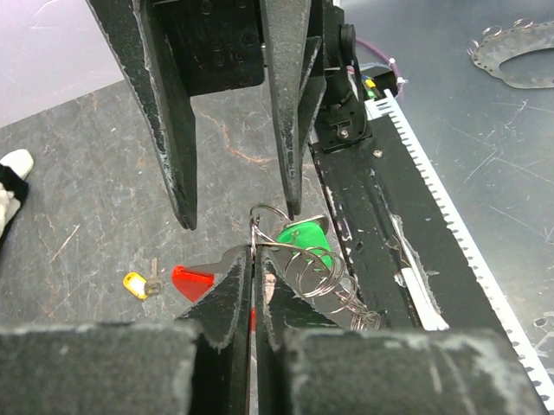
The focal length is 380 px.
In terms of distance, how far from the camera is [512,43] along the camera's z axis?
0.527 metres

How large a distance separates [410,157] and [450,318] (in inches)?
7.81

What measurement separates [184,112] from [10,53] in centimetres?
78.2

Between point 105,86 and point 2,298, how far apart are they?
0.455 metres

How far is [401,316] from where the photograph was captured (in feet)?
1.232

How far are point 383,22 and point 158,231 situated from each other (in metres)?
0.499

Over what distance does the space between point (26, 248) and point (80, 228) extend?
0.098 m

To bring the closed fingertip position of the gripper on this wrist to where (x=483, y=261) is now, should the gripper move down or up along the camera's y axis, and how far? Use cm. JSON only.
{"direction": "down", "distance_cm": 3.5}

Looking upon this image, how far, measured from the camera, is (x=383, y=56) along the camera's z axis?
57.8 cm

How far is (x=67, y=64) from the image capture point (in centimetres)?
74.4

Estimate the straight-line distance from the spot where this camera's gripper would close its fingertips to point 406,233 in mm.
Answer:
310

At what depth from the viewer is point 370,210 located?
0.448 m

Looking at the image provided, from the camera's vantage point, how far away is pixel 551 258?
36.9 cm

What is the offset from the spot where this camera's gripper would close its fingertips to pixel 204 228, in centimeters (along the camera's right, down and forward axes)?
(-8.8, 0.9, 34.7)

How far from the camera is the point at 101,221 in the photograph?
1.810 feet

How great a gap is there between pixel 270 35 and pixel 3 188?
2.059 ft

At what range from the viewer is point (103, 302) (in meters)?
0.473

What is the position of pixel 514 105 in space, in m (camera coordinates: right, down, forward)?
(0.293, -0.127, 0.474)

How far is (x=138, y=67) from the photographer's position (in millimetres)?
128

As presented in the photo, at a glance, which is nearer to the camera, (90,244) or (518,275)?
(518,275)

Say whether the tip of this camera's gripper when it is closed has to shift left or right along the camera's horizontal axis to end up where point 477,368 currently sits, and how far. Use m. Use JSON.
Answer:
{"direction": "right", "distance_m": 0.026}

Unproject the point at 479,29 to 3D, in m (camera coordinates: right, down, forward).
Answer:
(0.296, -0.261, 0.561)

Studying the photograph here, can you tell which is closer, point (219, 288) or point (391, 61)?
point (219, 288)

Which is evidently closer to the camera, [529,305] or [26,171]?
[529,305]

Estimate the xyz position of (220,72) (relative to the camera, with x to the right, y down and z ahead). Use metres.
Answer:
(-0.027, -0.064, 0.175)

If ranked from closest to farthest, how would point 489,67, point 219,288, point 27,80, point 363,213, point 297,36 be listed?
point 219,288, point 297,36, point 363,213, point 489,67, point 27,80

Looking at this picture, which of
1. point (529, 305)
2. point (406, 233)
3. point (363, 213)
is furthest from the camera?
point (363, 213)
